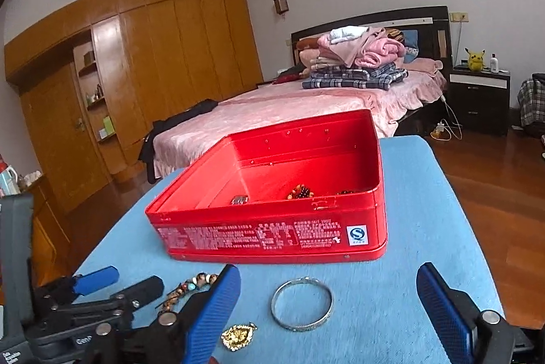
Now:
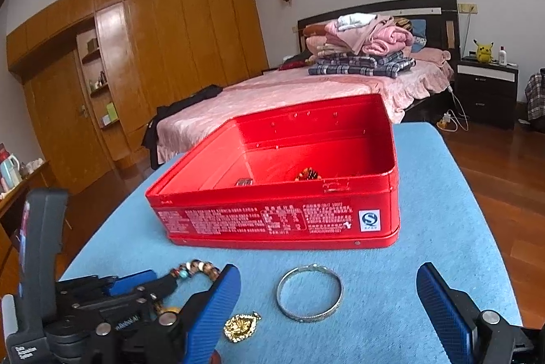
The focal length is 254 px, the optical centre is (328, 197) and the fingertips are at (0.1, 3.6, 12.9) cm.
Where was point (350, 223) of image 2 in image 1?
[339, 237]
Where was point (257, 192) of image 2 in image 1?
[251, 210]
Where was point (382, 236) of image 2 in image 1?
[369, 249]
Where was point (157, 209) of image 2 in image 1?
[157, 226]
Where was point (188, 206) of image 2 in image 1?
[186, 223]
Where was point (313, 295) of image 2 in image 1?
[305, 306]
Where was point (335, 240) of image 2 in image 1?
[325, 254]
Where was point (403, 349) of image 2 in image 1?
[390, 355]
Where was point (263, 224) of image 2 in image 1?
[257, 240]
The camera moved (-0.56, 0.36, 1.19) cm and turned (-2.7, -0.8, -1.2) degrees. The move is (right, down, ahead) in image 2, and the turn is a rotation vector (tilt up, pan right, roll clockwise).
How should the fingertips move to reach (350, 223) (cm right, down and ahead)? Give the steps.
In image 1: (339, 237)
Lens distortion: small
Without the rotation = (339, 237) rotated by (2.7, 0.8, 1.2) degrees = (342, 225)
Parallax in x = 342 - 350 = -8 px, too small to triangulate
Depth by eye ~ 18.7 cm
Right of the camera = (x - centre x) * depth / focal length = (350 - 328) * 18.7 / 254 = 1.6 cm
Down from the camera = (y - centre y) * depth / focal length = (223 - 197) * 18.7 / 254 = 1.9 cm
From the fingertips = (right, down, depth) - fingertips = (1.6, 1.9, 18.7) - (0.1, 3.6, 12.9) = (1.5, -1.7, 5.8) cm
Is that point where the fingertips would close? no
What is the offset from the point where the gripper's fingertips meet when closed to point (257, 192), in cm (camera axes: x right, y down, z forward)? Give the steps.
In image 1: (251, 210)
Lens distortion: small
Without the rotation = (251, 210) rotated by (2.7, 0.8, 1.2) degrees = (255, 196)
Parallax in y = 196 - 192 = 4 px, too small to triangulate
Depth by eye ~ 18.2 cm
Right of the camera = (x - centre x) * depth / focal length = (257 - 328) * 18.2 / 254 = -5.1 cm
Down from the camera = (y - centre y) * depth / focal length = (192 - 197) * 18.2 / 254 = -0.4 cm
From the fingertips = (right, down, depth) - fingertips = (-5.1, -0.4, 18.2) - (0.1, 3.6, 12.9) = (-5.2, -4.0, 5.3) cm
Is that point where the fingertips would close? no
